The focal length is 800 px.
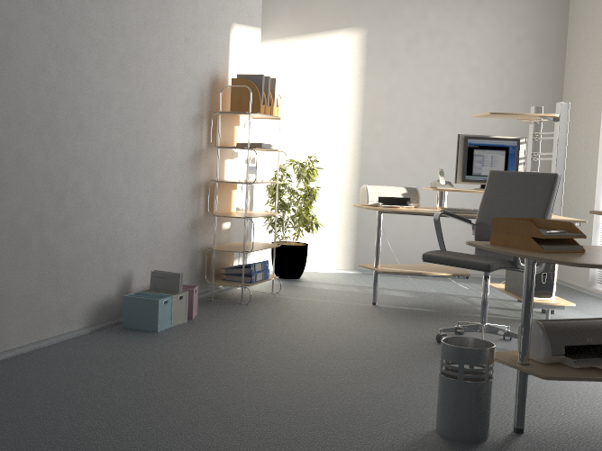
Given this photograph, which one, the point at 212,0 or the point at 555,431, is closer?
the point at 555,431

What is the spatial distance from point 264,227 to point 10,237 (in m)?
3.82

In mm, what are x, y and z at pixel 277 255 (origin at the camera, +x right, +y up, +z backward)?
(-212, -262, -7051)

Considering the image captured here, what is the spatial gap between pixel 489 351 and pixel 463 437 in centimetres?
35

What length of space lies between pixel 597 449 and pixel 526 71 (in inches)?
209

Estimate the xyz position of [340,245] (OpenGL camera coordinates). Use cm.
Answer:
(37, -19, -770)

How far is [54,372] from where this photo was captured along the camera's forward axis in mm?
3741

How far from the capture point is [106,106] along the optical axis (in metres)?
4.64

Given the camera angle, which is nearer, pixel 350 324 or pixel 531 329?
pixel 531 329

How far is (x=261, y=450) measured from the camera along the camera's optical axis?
2.88 metres

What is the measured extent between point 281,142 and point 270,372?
390 centimetres

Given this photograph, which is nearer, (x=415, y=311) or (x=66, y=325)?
(x=66, y=325)

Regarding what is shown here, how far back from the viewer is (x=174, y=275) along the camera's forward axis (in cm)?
497

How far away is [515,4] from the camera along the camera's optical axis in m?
7.69

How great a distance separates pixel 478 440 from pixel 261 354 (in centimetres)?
151

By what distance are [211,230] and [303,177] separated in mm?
1250

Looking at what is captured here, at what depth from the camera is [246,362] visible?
162 inches

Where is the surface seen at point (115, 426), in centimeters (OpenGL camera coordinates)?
(-71, -77, -305)

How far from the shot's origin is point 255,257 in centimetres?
761

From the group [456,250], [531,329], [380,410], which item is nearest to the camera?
[531,329]

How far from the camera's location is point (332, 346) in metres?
4.59

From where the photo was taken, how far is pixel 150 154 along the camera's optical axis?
515cm

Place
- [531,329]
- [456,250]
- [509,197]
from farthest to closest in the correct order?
1. [456,250]
2. [509,197]
3. [531,329]
